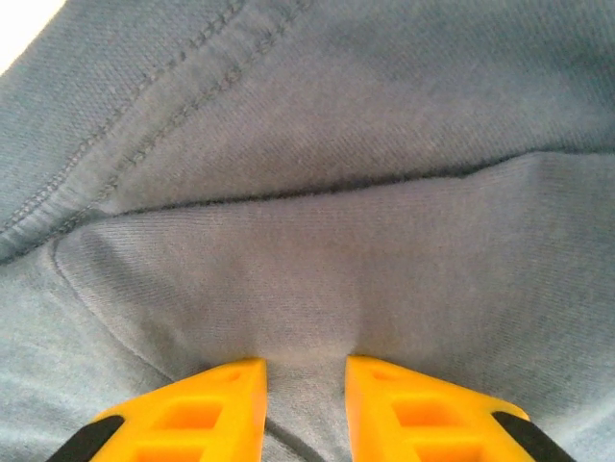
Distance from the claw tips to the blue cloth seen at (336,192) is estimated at 5 cm.
